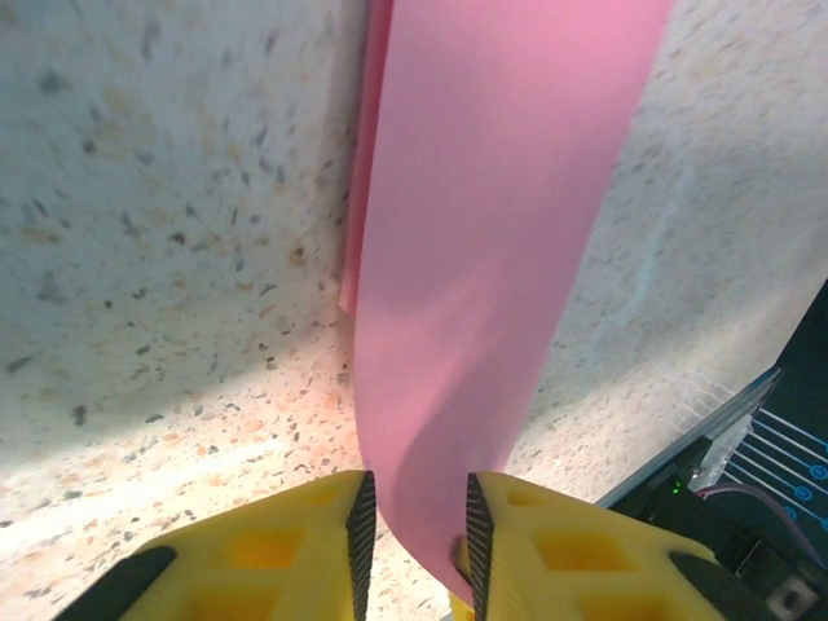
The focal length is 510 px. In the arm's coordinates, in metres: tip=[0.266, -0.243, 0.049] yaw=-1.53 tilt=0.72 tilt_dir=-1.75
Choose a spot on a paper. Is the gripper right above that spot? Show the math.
Paper: pixel (492, 258)
Spot straight below the gripper: (311, 381)
Error right in the image ≈ 0.056 m
Error up in the image ≈ 0.014 m
Image right, in the arm's axes = (cos(yaw), sin(yaw)) = (cos(-1.53), sin(-1.53)) = (0.041, -0.999)
Image up, in the arm's axes = (-sin(yaw), cos(yaw)) = (0.999, 0.041)
Move = error right · image right + error up · image up = 0.056 · (0.041, -0.999) + 0.014 · (0.999, 0.041) = (0.016, -0.055) m
New position = tip + move = (0.266, -0.243) + (0.016, -0.055) = (0.282, -0.298) m
Length of the move = √(0.016² + (-0.055)²) = 0.057 m
Lined up (within 0.02 m)? 0.057 ≥ 0.02, so no
